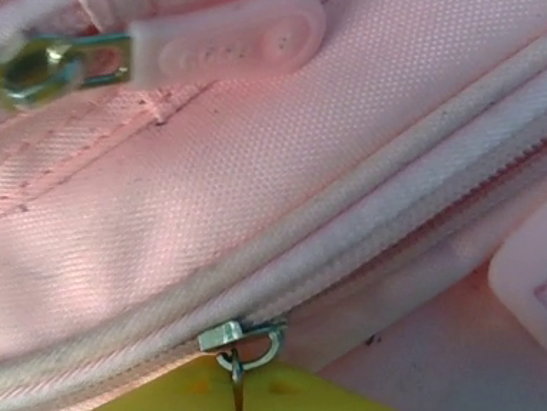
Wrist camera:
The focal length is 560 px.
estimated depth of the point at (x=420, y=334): 0.100 m
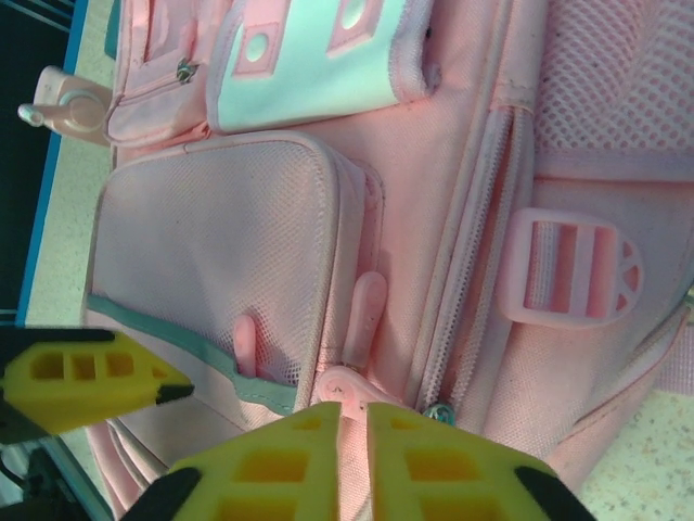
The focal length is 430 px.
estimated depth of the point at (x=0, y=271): 0.630 m
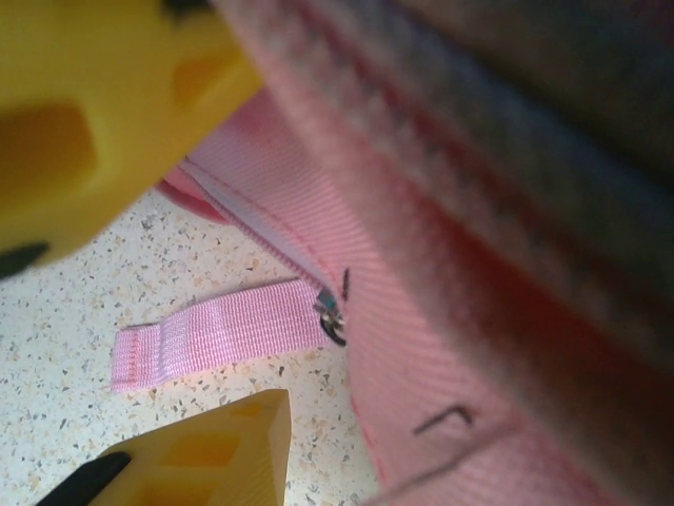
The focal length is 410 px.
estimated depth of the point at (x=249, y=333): 0.160 m
